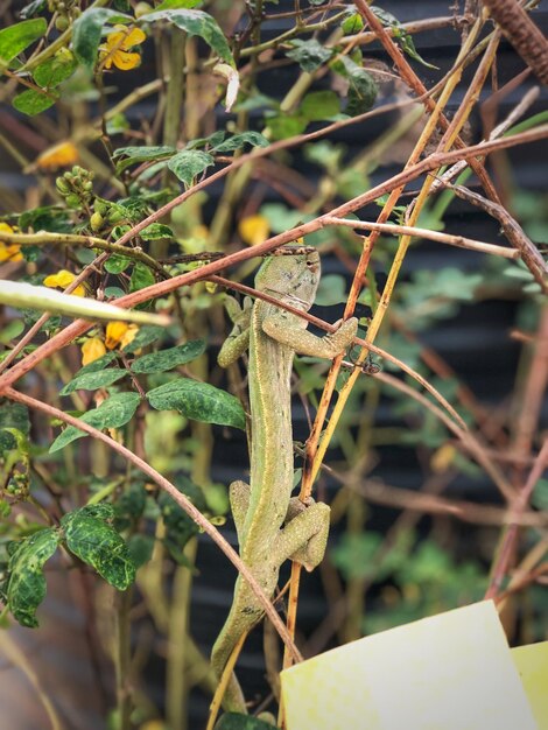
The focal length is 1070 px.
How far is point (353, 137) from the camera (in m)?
0.631
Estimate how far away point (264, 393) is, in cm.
45.8
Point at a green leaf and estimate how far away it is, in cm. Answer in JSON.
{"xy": [198, 402], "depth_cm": 36.7}
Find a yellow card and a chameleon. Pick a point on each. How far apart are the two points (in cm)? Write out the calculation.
Yellow card: pixel (414, 680), depth ≈ 32.1 cm
Chameleon: pixel (271, 443), depth ≈ 44.6 cm
Difference in the image plane ≈ 7.5 cm
Depth difference = 44.6 - 32.1 = 12.5 cm
Total distance = √(difference in the image plane² + depth difference²) = √(7.5² + 12.5²) = 14.6 cm
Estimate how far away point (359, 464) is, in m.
0.655
